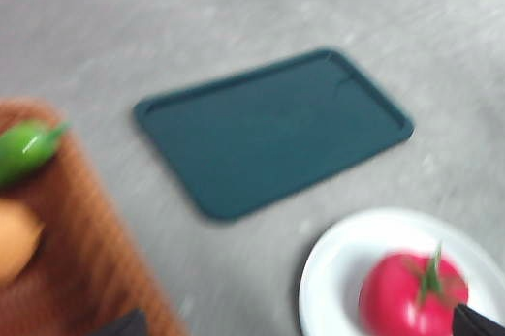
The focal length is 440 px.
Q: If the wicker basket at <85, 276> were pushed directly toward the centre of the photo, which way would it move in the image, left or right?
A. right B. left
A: A
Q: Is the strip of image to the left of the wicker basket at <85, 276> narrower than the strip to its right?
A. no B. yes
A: B
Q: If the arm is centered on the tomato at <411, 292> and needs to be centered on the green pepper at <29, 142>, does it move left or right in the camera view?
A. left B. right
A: A
